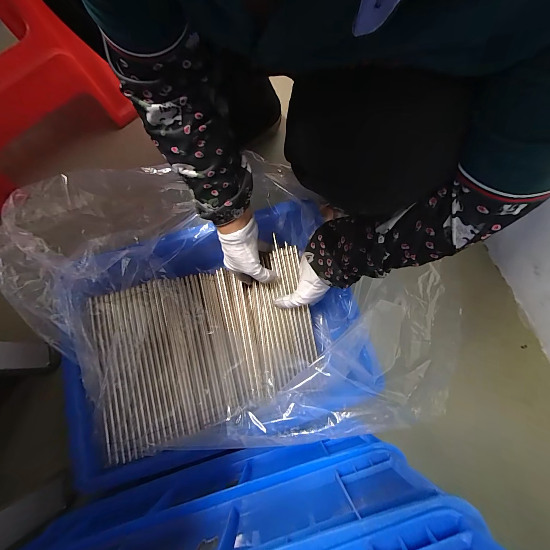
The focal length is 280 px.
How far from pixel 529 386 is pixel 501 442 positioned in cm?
11.5

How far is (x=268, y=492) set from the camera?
25.0 centimetres

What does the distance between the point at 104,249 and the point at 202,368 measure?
22.6cm

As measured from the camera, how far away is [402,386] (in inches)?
12.56

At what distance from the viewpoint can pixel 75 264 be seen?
1.247 feet

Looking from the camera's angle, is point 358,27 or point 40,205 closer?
point 358,27

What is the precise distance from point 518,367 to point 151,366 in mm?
631

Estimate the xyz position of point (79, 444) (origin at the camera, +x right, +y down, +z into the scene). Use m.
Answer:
(-0.244, 0.210, 0.343)

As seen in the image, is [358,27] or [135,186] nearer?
[358,27]

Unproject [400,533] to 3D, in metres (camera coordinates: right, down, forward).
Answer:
(0.068, 0.139, 0.148)

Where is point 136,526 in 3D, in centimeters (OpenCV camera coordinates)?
(-12.0, 21.7, 23.8)

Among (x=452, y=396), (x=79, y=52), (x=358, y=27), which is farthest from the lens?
(x=452, y=396)

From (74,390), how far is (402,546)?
0.40m

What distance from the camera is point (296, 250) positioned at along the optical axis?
456 mm

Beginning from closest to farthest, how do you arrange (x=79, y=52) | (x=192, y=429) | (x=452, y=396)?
(x=192, y=429), (x=79, y=52), (x=452, y=396)

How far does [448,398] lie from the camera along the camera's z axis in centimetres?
58.5

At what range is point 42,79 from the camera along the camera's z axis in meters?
0.48

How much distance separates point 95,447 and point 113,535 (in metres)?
0.14

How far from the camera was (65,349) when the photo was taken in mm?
356

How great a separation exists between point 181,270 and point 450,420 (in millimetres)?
615

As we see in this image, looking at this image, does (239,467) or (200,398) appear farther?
(200,398)

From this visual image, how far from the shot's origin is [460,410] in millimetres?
562

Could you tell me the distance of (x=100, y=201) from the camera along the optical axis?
16.26 inches
